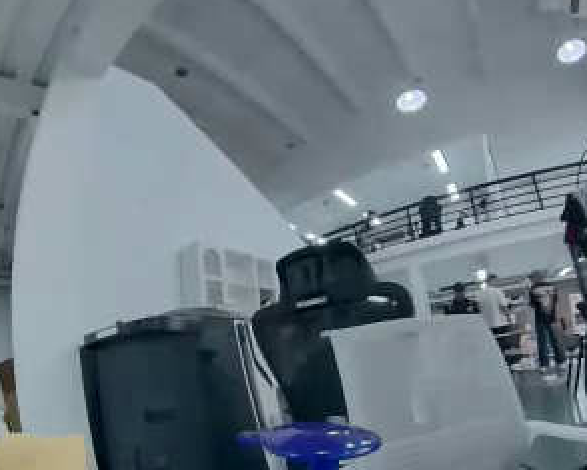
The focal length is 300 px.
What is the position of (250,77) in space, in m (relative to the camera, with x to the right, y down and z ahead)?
(-0.715, -2.621, 5.118)

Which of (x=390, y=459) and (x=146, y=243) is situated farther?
(x=146, y=243)

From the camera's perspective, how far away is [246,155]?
20.169ft

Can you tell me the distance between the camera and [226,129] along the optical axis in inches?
223.12

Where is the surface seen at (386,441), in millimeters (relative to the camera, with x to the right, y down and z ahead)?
(195, 421, 511)

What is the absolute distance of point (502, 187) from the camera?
488.8cm

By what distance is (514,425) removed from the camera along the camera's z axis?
50.3cm

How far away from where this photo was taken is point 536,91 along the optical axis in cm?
433.8

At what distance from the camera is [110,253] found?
201.0cm

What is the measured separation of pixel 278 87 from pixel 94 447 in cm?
552.6

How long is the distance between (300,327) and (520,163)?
5717 mm

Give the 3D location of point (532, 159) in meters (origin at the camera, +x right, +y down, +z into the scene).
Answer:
(3.998, -1.603, 4.563)

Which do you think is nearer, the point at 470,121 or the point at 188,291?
the point at 188,291

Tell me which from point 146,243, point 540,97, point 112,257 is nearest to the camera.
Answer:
point 112,257

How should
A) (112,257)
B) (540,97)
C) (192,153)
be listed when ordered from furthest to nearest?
(540,97) > (192,153) > (112,257)

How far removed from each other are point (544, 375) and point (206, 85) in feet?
22.418

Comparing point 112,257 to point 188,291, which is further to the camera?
point 188,291

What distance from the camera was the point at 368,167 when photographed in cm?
594.1

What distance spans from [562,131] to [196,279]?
595.5 centimetres

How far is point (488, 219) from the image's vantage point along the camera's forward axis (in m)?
4.826

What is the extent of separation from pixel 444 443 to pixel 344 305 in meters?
0.438

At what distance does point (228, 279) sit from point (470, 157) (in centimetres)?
504.3

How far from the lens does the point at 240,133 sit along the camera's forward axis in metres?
5.793
